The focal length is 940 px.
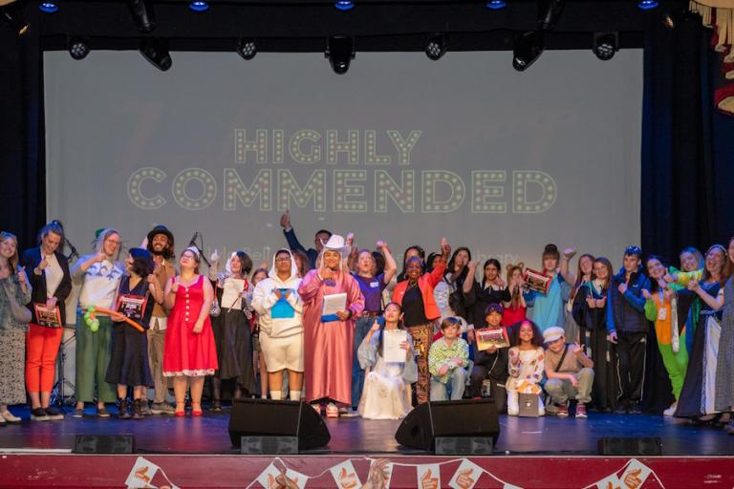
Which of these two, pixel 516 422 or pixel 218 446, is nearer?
pixel 218 446

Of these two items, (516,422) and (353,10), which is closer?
(516,422)

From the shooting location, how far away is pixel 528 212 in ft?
33.2

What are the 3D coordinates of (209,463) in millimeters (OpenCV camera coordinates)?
(-877, 1223, 5262)

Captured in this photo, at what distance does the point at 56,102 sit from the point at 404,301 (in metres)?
4.54

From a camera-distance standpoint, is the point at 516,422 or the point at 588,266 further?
the point at 588,266

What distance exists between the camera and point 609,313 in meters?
8.84

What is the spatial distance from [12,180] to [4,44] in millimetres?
1381

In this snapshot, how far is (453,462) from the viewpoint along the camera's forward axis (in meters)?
5.21

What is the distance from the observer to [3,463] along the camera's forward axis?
525 cm

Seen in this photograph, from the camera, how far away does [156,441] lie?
5961 mm

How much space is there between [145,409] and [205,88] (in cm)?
385

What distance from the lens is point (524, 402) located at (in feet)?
26.5

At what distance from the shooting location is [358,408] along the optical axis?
790 cm

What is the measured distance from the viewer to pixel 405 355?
7.84 metres

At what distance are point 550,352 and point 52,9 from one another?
565 cm

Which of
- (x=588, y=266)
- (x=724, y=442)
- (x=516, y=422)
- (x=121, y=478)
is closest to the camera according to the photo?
(x=121, y=478)

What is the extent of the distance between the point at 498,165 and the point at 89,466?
20.1 feet

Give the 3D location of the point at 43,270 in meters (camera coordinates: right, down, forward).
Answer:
(-2.59, 0.21, 7.55)

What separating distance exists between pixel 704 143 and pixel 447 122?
2663 millimetres

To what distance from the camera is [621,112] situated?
10172 millimetres

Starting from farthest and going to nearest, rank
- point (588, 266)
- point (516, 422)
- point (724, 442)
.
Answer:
point (588, 266) > point (516, 422) > point (724, 442)

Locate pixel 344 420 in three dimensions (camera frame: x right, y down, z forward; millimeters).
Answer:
(-179, 1406, 7523)
